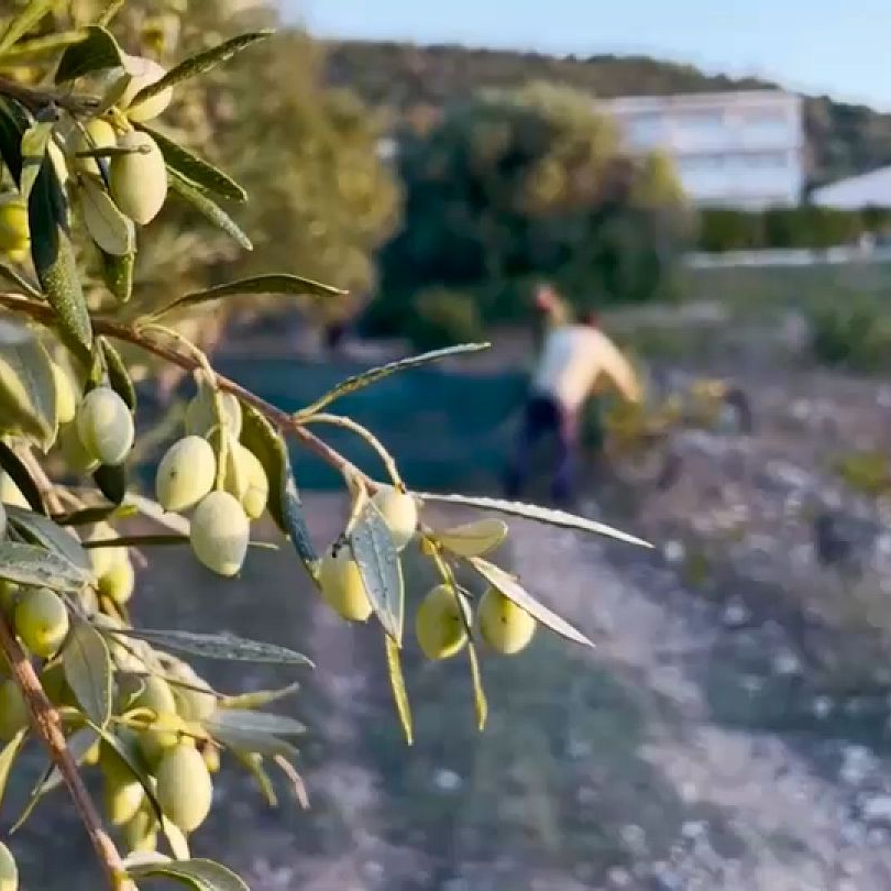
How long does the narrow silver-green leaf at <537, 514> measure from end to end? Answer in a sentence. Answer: The object referred to as the narrow silver-green leaf at <537, 514> is roughly 4.9 cm long.
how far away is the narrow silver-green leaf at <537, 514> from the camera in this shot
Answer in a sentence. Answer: The camera's distance to the narrow silver-green leaf at <537, 514> comes out to 44.1 cm.
